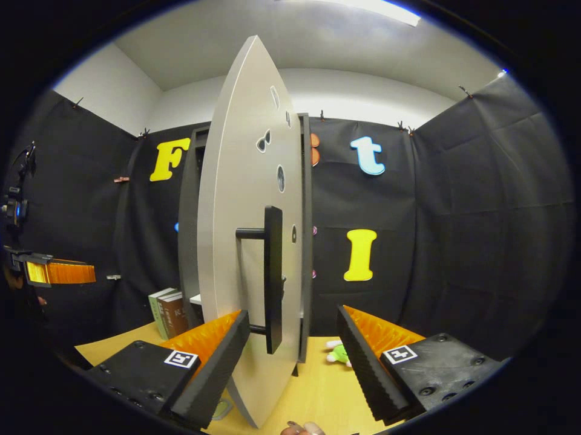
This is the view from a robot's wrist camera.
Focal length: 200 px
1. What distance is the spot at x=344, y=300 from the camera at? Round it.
99 centimetres
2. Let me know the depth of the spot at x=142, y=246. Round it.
96 centimetres
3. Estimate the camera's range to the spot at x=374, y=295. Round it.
98 centimetres
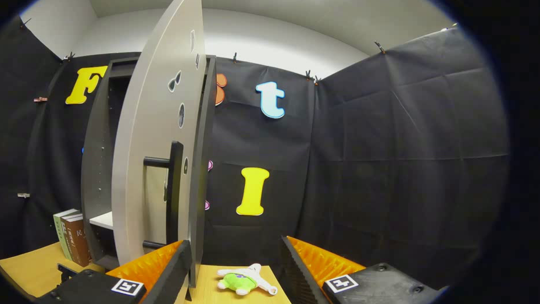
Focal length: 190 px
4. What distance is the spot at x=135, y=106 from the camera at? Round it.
12 centimetres
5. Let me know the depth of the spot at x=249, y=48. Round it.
135 centimetres
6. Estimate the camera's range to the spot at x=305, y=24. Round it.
173 centimetres
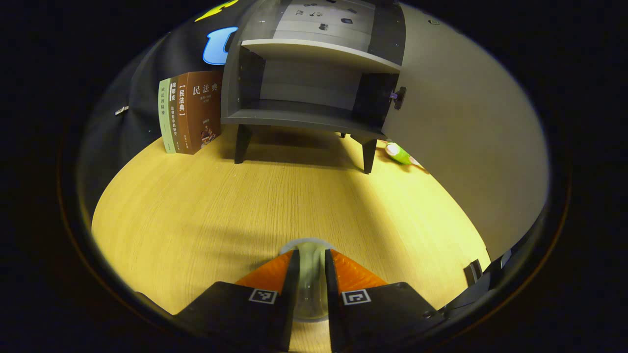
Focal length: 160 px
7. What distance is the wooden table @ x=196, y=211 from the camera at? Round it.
21 centimetres
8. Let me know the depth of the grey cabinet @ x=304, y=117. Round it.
30 centimetres
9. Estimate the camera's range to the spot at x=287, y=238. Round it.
21 centimetres
